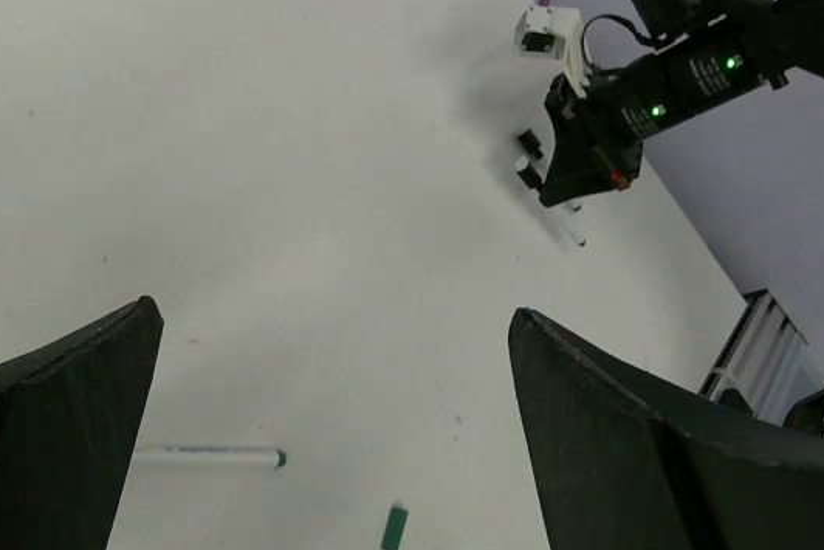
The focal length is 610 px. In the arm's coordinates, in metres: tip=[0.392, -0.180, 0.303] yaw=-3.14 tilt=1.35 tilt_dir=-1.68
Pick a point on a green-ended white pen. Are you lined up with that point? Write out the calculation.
Green-ended white pen: pixel (166, 453)
Going straight down, the gripper lands at: (144, 445)
Offset right in the picture ~ 0.014 m
Offset up in the picture ~ -0.004 m
Picture right, in the arm's axes = (cos(yaw), sin(yaw)) = (cos(-3.14), sin(-3.14)) = (-1.000, -0.002)
Picture up, in the arm's axes = (-sin(yaw), cos(yaw)) = (0.002, -1.000)
Move = offset right * picture right + offset up * picture up = 0.014 * (-1.000, -0.002) + (-0.004) * (0.002, -1.000) = (-0.014, 0.004) m
Target = tip + move = (0.392, -0.180) + (-0.014, 0.004) = (0.378, -0.176) m
Distance to move = sqrt((-0.014)**2 + 0.004**2) = 0.015 m
Lined up (within 0.02 m)? 0.015 < 0.02, so yes
